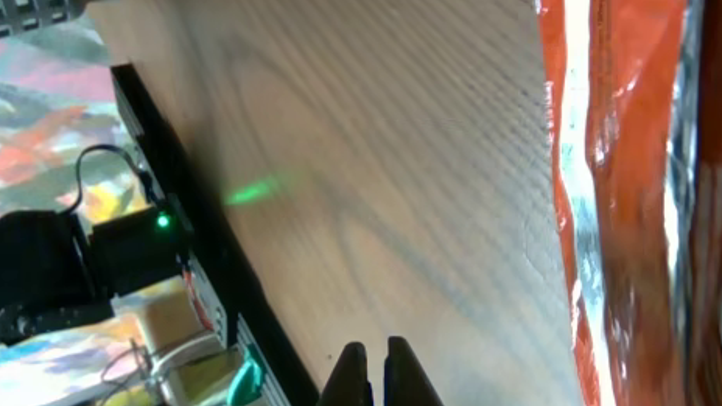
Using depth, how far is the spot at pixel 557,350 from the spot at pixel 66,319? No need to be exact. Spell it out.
Thirty-five centimetres
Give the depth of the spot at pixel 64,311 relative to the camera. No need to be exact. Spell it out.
Thirty-six centimetres
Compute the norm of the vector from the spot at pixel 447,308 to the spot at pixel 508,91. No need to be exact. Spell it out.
Eight centimetres
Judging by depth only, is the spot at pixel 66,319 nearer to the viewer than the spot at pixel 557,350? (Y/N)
N
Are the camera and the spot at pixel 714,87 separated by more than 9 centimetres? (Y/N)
N
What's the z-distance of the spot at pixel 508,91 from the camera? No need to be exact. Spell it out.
Twelve centimetres
